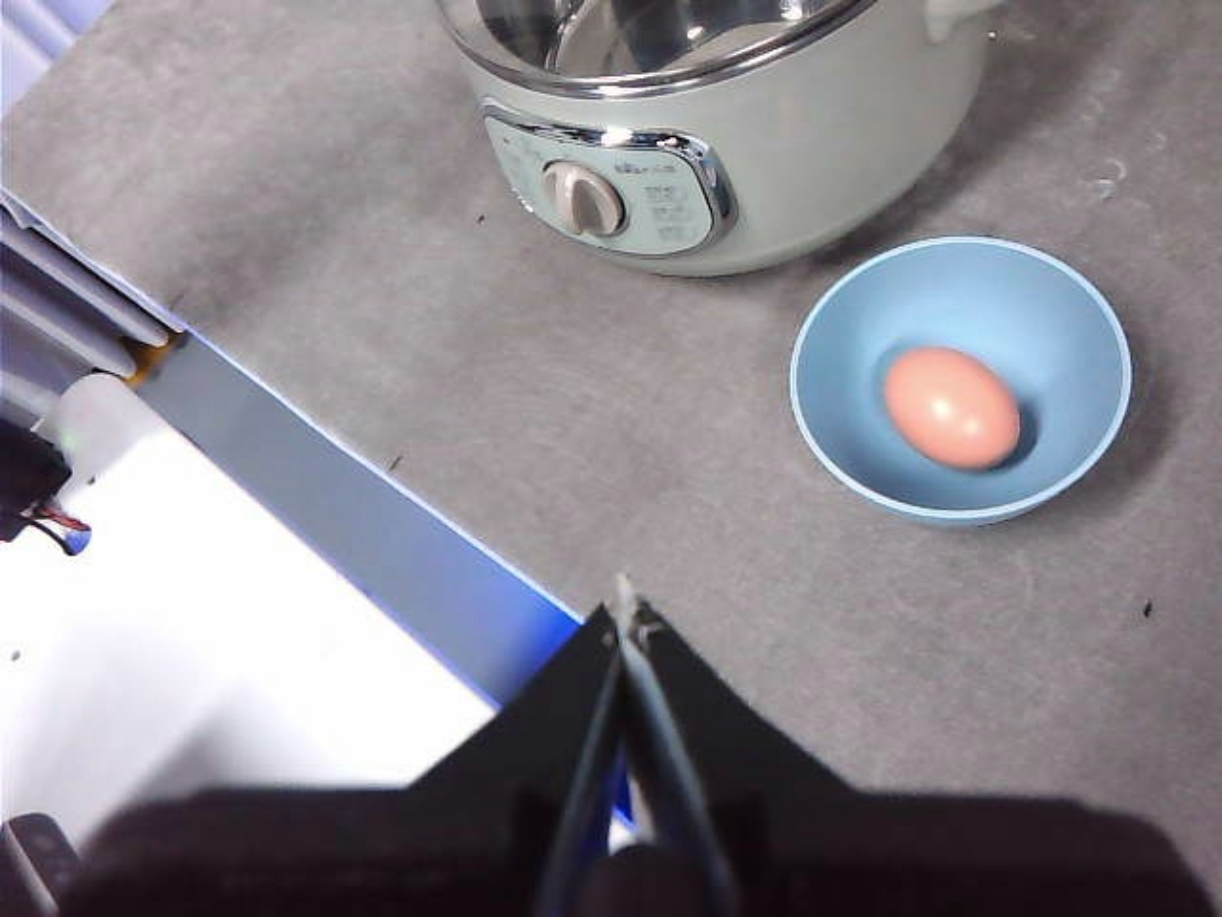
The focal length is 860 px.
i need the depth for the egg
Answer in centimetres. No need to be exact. 34
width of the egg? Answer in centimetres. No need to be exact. 6
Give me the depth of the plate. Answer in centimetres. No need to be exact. 37
